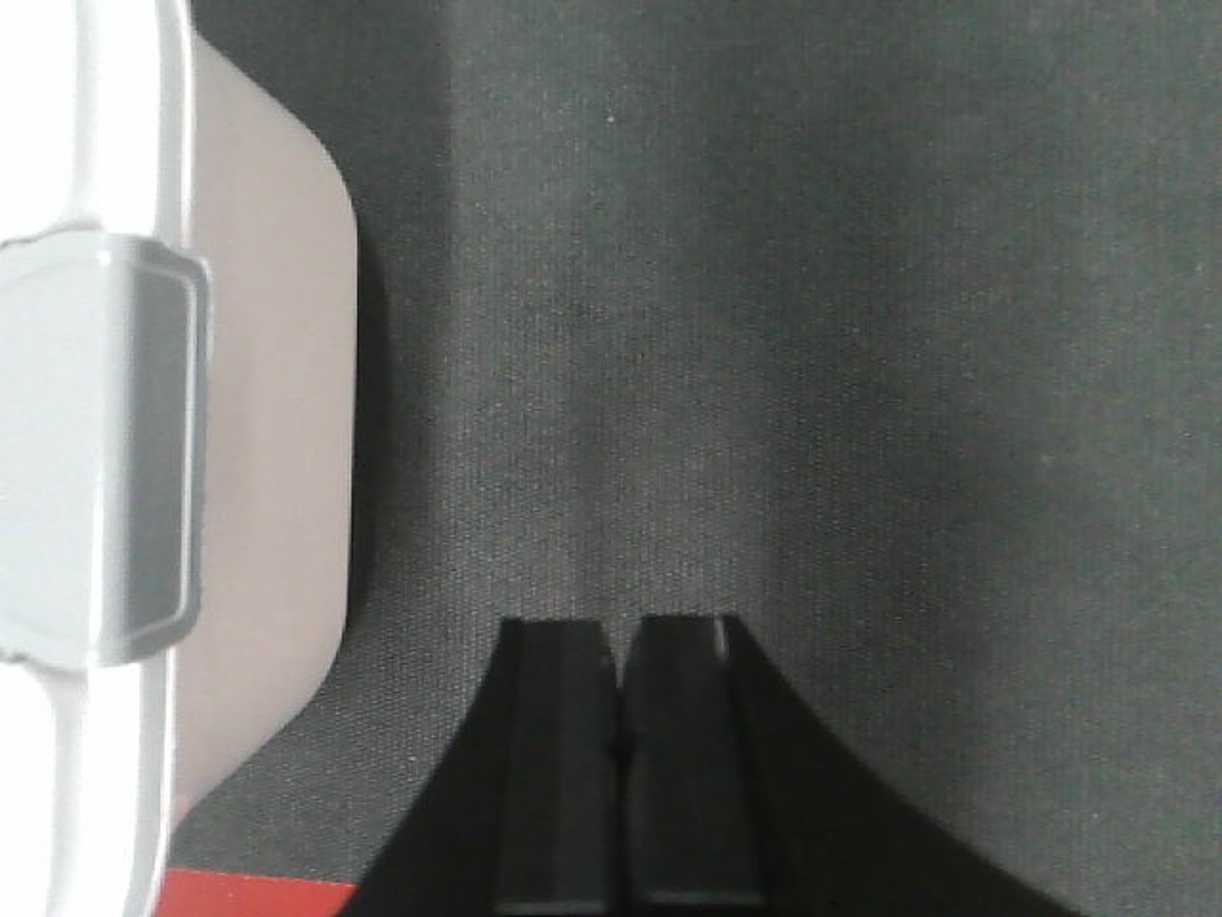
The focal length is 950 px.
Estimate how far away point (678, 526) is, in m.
0.281
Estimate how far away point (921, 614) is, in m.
0.270
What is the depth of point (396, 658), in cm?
29.4
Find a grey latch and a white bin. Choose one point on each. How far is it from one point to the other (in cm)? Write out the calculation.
Grey latch: pixel (104, 314), depth ≈ 14.5 cm
White bin: pixel (180, 234), depth ≈ 15.6 cm
Offset in the image plane ≈ 1.6 cm
Depth offset = 15.6 - 14.5 = 1.1 cm
Distance = sqrt(offset in the image plane^2 + depth offset^2) = sqrt(1.6^2 + 1.1^2) = 1.9 cm
